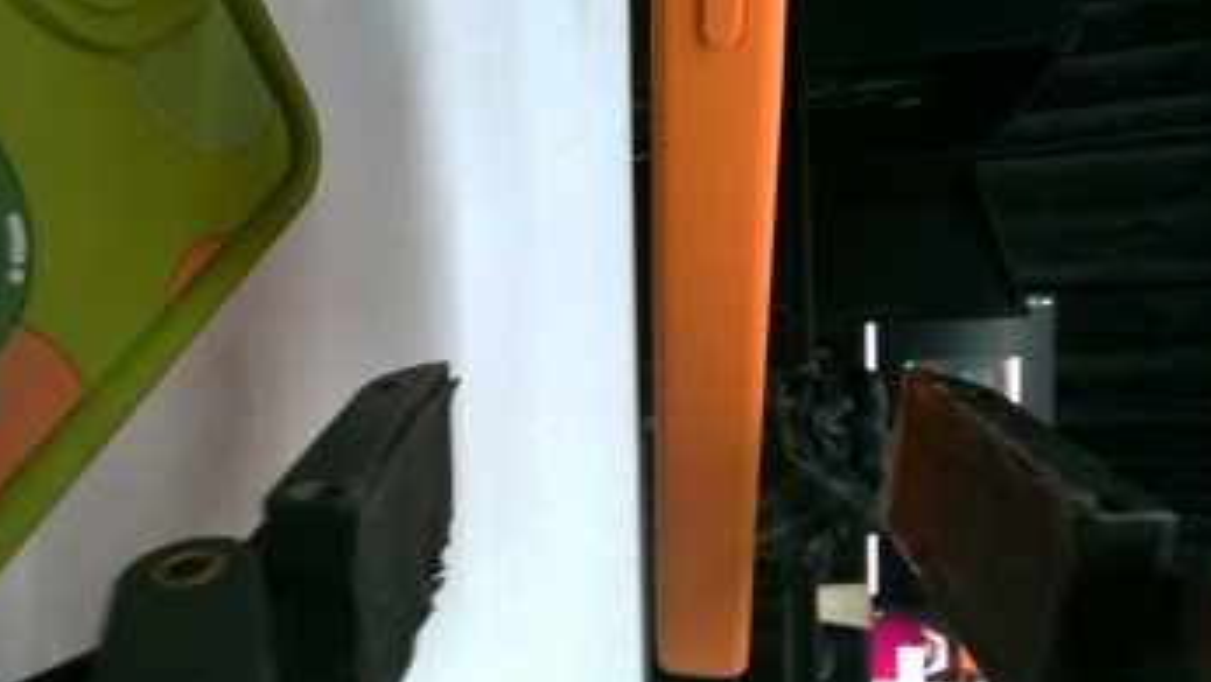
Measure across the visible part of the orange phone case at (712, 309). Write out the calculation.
Actual size: about 1.3 cm
Endpoints: (656, 309), (768, 309)
Apparent size = 768 - 656 = 112 px
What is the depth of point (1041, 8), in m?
1.259
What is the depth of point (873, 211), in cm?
151.2
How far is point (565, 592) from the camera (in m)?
0.306
